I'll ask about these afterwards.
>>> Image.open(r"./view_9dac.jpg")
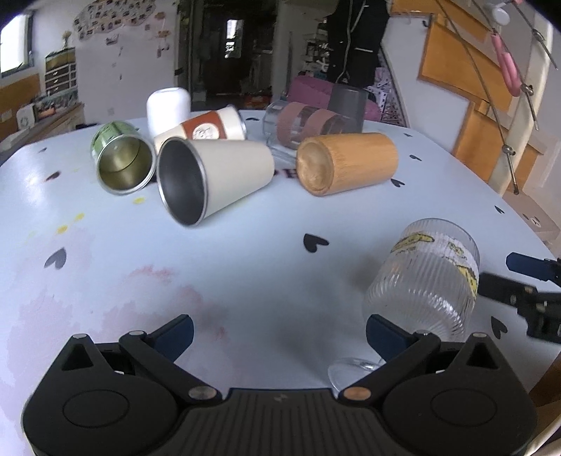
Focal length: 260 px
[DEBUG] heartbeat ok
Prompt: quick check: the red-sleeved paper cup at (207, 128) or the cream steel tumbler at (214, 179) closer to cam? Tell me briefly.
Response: The cream steel tumbler is the nearer one.

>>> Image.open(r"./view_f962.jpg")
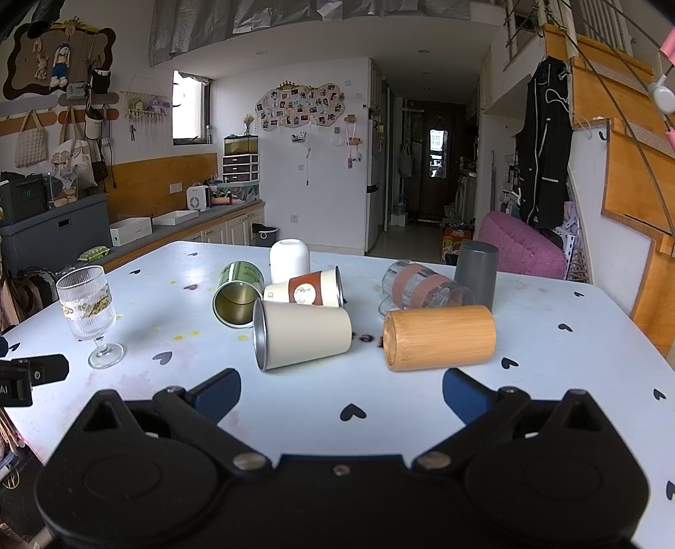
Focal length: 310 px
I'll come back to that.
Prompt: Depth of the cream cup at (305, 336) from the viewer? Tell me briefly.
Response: I'd say 330 millimeters.

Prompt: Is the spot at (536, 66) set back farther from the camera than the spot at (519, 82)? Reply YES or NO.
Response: NO

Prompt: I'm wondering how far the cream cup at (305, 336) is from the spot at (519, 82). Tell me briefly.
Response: Close to 1666 millimeters.

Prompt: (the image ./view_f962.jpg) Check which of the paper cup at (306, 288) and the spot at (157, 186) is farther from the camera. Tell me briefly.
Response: The more distant is the spot at (157, 186).

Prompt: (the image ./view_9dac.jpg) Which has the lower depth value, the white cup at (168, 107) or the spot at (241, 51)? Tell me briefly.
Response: The white cup at (168, 107), it seems.

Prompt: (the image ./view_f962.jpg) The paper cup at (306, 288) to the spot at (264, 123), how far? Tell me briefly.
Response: ~2979 millimeters

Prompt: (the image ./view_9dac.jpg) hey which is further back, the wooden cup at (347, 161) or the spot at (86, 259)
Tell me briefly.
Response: I'd go with the wooden cup at (347, 161).

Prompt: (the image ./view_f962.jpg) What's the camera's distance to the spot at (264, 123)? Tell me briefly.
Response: That's 2739 millimeters.

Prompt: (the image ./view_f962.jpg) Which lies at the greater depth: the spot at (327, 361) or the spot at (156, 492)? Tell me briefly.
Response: The farther one is the spot at (327, 361).

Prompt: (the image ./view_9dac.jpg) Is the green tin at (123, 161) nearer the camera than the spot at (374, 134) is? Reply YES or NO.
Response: YES

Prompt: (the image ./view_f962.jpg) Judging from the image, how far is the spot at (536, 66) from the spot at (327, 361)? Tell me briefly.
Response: Roughly 1398 millimeters.

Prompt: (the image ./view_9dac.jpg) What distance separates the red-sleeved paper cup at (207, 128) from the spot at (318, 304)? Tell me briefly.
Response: About 223 millimeters apart.

